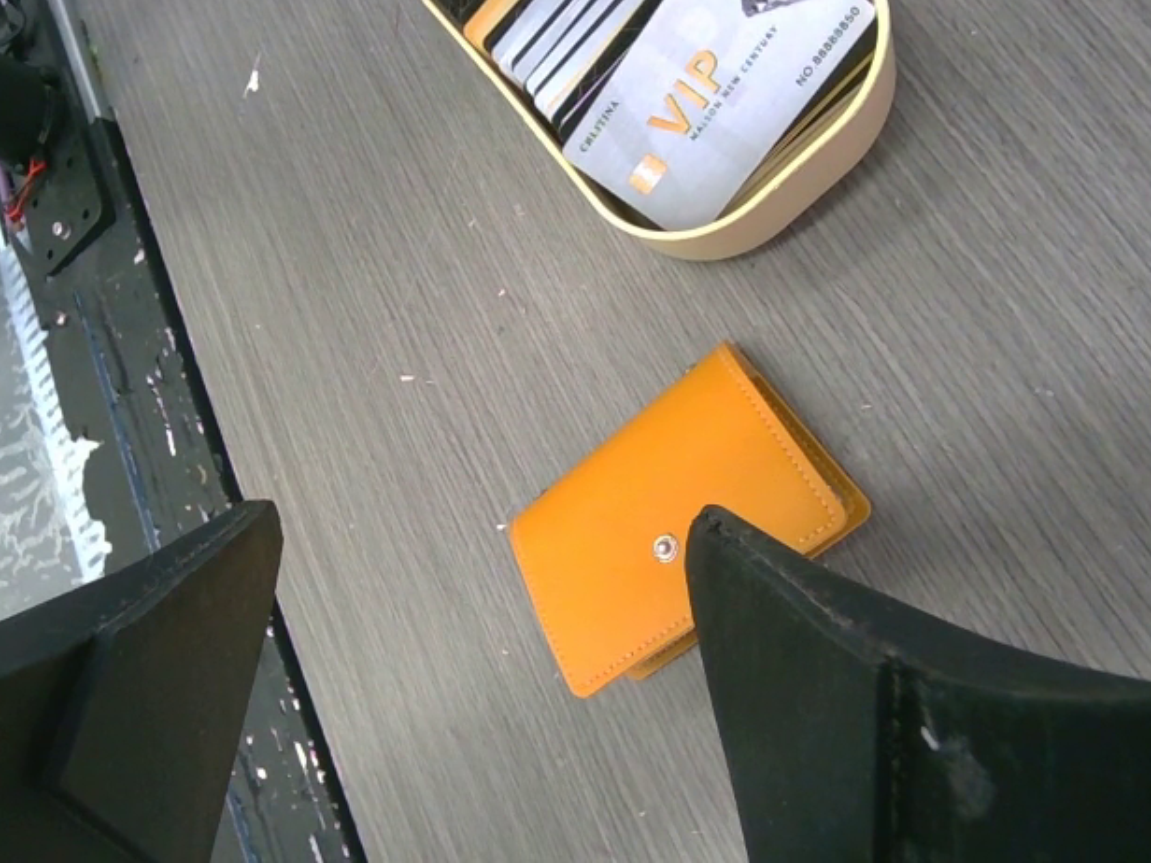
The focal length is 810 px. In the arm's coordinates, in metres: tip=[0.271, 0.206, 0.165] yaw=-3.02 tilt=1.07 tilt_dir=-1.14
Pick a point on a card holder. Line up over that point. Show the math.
Card holder: at (714, 447)
Going straight down, the gripper lands at: (700, 520)
Error right in the image ≈ 0.013 m
Error up in the image ≈ 0.023 m
Image right, in the arm's axes = (cos(yaw), sin(yaw)) = (cos(-3.02), sin(-3.02)) = (-0.993, -0.121)
Image up, in the arm's axes = (-sin(yaw), cos(yaw)) = (0.121, -0.993)
Move = error right × image right + error up × image up = 0.013 × (-0.993, -0.121) + 0.023 × (0.121, -0.993) = (-0.010, -0.024) m
New position = tip + move = (0.271, 0.206) + (-0.010, -0.024) = (0.261, 0.182) m
Length of the move = √((-0.010)² + (-0.024)²) = 0.026 m
Already lined up (within 0.02 m)? 0.026 ≥ 0.02, so no
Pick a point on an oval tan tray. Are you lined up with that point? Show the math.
Oval tan tray: at (824, 154)
Going straight down, the gripper lands at: (700, 520)
Error right in the image ≈ 0.051 m
Error up in the image ≈ 0.105 m
Image right, in the arm's axes = (cos(yaw), sin(yaw)) = (cos(-3.02), sin(-3.02)) = (-0.993, -0.121)
Image up, in the arm's axes = (-sin(yaw), cos(yaw)) = (0.121, -0.993)
Move = error right × image right + error up × image up = 0.051 × (-0.993, -0.121) + 0.105 × (0.121, -0.993) = (-0.038, -0.110) m
New position = tip + move = (0.271, 0.206) + (-0.038, -0.110) = (0.233, 0.096) m
Length of the move = √((-0.038)² + (-0.110)²) = 0.116 m
Lined up (within 0.02 m)? 0.116 ≥ 0.02, so no
